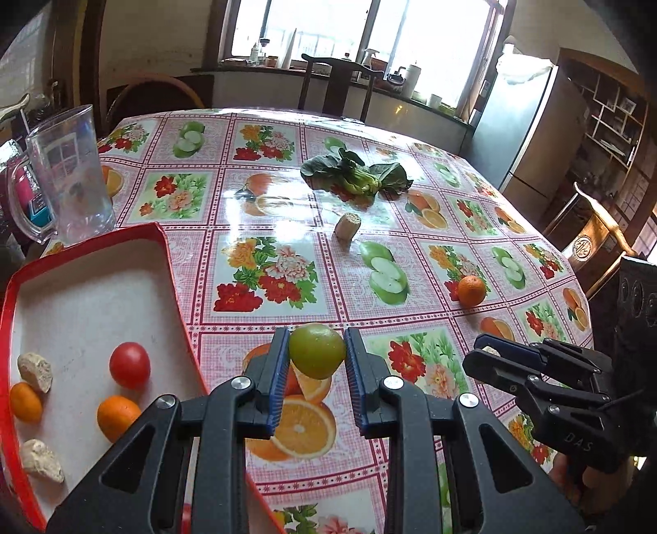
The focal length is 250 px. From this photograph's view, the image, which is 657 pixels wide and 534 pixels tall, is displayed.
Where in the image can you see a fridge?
(529, 136)

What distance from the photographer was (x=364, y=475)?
0.13 m

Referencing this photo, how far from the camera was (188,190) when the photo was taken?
0.941ft

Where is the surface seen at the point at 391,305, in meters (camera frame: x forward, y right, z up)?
(0.237, 0.074, -0.035)

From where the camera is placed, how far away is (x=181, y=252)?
0.23 metres

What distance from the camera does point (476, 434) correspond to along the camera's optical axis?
5.0 centimetres

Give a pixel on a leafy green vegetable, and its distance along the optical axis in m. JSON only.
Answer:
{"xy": [357, 175], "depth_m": 0.340}

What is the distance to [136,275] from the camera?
19.2cm

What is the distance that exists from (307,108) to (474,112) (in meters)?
1.21

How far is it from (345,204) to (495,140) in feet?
5.27

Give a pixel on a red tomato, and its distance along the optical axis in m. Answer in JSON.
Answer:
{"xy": [129, 365], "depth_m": 0.122}

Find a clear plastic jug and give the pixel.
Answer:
(68,176)

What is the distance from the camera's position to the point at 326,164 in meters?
0.36

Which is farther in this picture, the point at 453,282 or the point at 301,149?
the point at 301,149

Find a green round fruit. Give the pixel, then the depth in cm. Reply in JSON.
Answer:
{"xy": [317, 351], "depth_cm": 10.9}

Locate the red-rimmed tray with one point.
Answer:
(163, 251)

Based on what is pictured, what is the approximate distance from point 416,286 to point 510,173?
4.747ft

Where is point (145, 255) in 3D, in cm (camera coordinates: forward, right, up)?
(20.4, -16.4, 1.3)

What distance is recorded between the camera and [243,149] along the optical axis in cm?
34.6

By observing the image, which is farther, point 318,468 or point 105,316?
point 105,316

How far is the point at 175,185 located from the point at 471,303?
0.40 m

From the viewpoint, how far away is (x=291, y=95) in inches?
47.95

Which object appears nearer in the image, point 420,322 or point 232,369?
point 232,369
